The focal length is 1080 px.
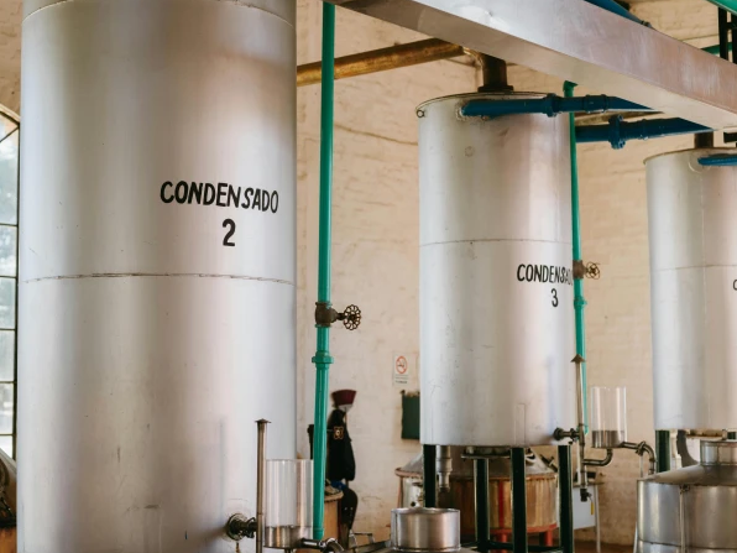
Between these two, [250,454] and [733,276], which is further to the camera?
[733,276]

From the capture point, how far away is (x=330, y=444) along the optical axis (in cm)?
998

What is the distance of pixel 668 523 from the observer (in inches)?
222

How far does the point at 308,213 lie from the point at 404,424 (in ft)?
8.08

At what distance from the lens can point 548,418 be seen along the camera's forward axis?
18.6ft

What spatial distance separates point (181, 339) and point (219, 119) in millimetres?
688

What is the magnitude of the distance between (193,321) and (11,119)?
6.25m

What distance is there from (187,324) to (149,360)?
15cm

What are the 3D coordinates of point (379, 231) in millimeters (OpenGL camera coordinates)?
(110, 470, -11380)

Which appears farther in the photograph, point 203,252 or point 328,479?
point 328,479

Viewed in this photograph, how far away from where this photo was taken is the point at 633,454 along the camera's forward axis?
1176 centimetres

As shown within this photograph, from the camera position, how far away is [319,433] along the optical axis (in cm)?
381

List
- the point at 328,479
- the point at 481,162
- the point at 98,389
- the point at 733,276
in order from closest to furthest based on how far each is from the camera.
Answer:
the point at 98,389 → the point at 481,162 → the point at 733,276 → the point at 328,479

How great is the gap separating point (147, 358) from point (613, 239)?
9438 mm

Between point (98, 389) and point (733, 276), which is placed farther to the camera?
point (733, 276)

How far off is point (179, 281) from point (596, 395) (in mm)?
2787

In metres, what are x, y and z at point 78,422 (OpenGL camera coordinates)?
(-0.87, -0.44, -3.21)

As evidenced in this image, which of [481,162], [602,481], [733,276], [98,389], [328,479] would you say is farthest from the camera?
[602,481]

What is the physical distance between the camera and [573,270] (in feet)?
20.5

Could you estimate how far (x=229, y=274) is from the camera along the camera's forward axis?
3280 millimetres

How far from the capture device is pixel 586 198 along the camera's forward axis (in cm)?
1217

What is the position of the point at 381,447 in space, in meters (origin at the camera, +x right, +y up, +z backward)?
(0.13, -1.76, -11.12)

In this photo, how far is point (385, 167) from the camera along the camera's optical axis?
11.5 meters
